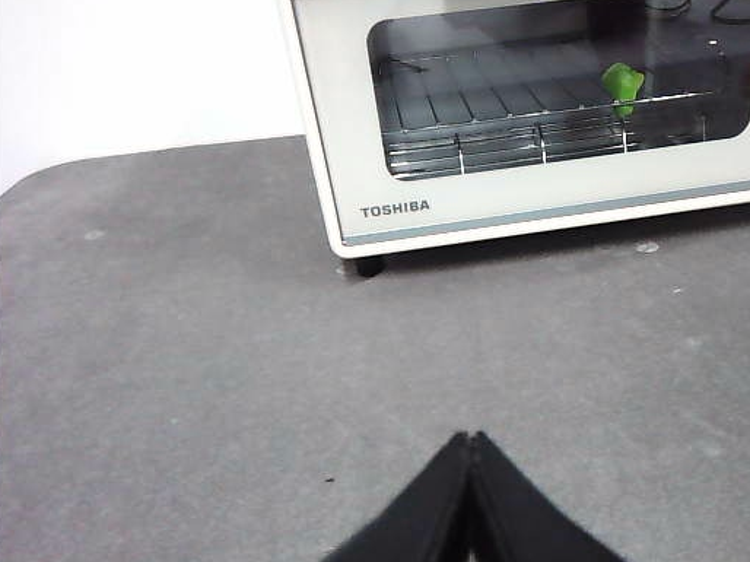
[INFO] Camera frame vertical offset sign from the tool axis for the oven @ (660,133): Up
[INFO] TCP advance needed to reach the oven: 32.0 cm
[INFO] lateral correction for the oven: Right
